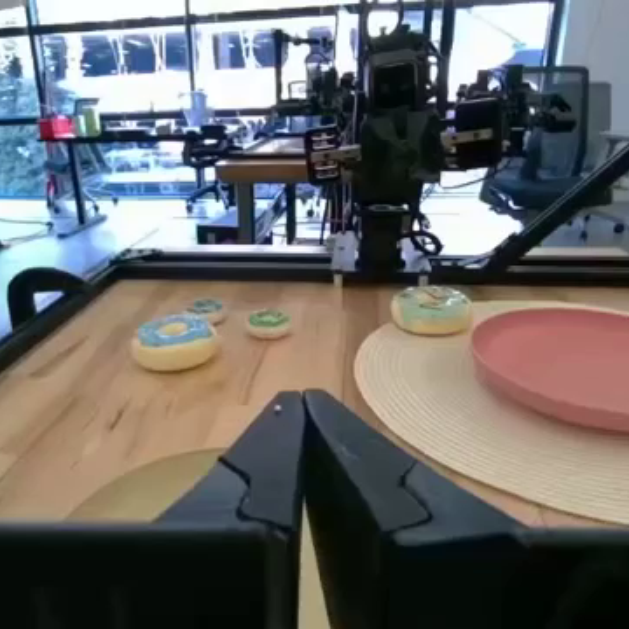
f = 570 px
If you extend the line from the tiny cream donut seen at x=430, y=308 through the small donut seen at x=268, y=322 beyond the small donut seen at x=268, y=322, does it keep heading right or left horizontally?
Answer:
left
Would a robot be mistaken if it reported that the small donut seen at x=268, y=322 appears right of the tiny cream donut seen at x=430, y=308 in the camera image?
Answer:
yes
